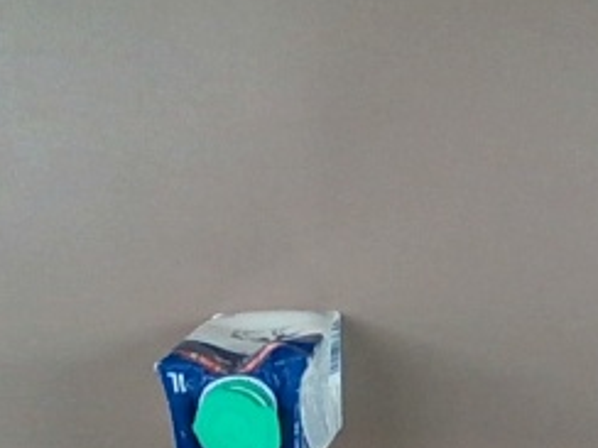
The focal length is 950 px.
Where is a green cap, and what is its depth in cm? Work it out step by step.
Pixel: (234, 424)
Endpoints: (194, 422), (278, 422)
Size in the image = 278 - 194 = 84 px
Actual size ≈ 3.2 cm
Depth = focal length * actual size / size in the image = 950 * 3.2 / 84 = 36.2 cm
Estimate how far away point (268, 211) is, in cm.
54.7
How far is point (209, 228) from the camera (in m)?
0.548
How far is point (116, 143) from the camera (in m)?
0.543
